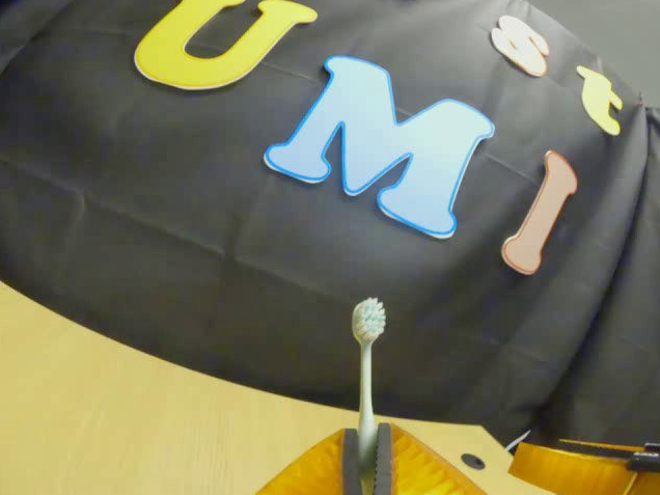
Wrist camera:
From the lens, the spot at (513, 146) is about 27.3 inches away.
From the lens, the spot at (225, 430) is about 14.8 inches away.
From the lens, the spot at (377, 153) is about 25.4 inches away.
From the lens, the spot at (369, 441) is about 4.3 inches away.
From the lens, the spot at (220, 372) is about 24.7 inches away.
